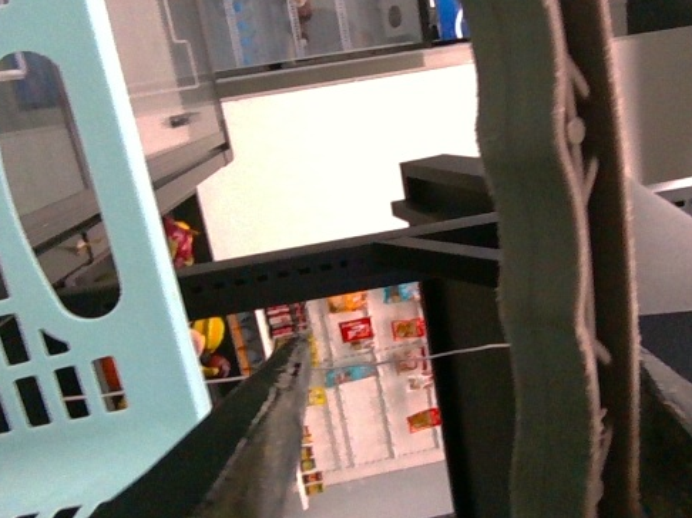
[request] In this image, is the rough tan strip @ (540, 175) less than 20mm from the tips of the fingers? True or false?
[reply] False.
